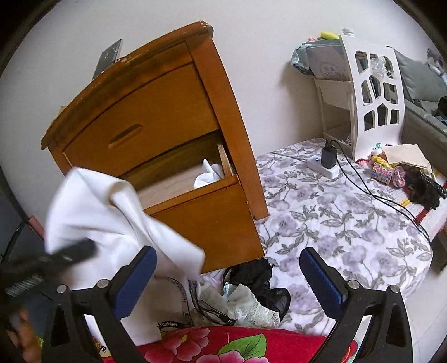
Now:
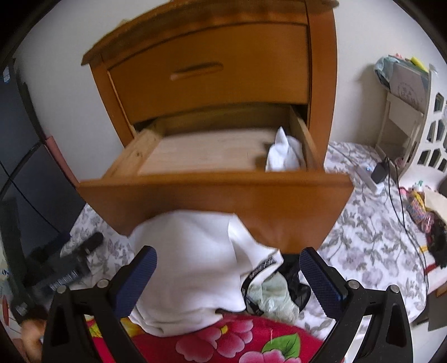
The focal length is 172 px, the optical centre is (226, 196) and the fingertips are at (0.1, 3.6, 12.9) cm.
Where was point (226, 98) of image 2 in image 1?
[153, 152]
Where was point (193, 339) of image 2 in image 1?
[158, 348]
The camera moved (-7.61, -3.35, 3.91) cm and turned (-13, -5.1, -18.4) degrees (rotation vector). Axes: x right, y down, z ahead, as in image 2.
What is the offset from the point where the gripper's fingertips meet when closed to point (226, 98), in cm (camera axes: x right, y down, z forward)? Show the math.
Match in image 1: (153, 152)
Lens distortion: too large to triangulate
Estimated depth ~ 26.8 cm
Right of the camera ~ 0.1 cm
Down from the camera ~ -17.2 cm
Offset = (right, down, depth) - fingertips = (0.1, -17.2, 26.8) - (0.1, 3.6, 12.9) = (0.0, -20.8, 13.9) cm
Between the fingers? no
